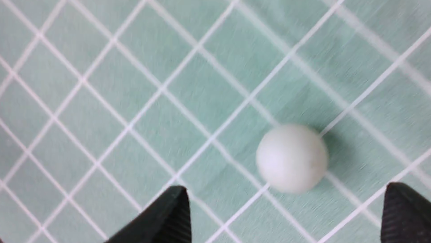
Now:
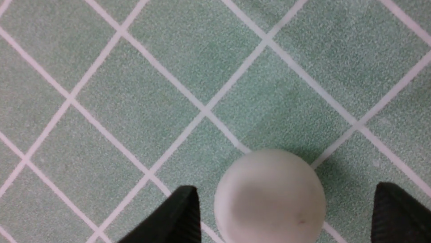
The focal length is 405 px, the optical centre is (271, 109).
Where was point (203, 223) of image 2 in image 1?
[247, 172]
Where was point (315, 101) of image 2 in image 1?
[321, 94]
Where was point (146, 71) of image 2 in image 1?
[212, 72]
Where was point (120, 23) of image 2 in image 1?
[197, 41]
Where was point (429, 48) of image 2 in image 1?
[393, 61]
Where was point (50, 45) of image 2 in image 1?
[150, 54]
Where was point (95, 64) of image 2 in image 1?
[179, 67]
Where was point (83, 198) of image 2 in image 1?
[167, 156]
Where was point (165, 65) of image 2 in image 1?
[225, 68]
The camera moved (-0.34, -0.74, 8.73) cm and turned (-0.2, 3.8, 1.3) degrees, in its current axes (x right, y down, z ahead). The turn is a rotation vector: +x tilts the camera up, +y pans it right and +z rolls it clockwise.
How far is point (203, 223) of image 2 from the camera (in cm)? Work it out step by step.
Same point in image 1: (247, 172)
Lens distortion: small
With the camera's turn undone = (247, 172) rotated by (0.2, -3.8, -1.3) degrees = (221, 172)
Disparity in y = 172 - 223 = -51 px
Pixels from centre = 172 - 109 = 63 px
Depth = (focal length * move down - pixels from centre * move ahead) / disparity = (405 * (-0.74) - 63 * 8.73) / (-51) = (-299.7 - 549.99) / (-51) = -849.69 / (-51) = 16.7 cm
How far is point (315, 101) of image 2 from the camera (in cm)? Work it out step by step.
Same point in image 1: (321, 94)
Lens distortion: small
With the camera's turn undone = (321, 94) rotated by (0.2, -3.8, -1.3) degrees = (294, 92)
Disparity in x = 294 - 315 = -21 px
Pixels from centre = 294 - 271 = 23 px
Depth = (focal length * move right - pixels from centre * move ahead) / disparity = (405 * (-0.34) - 23 * 8.73) / (-21) = (-137.7 - 200.79) / (-21) = -338.49 / (-21) = 16.1 cm
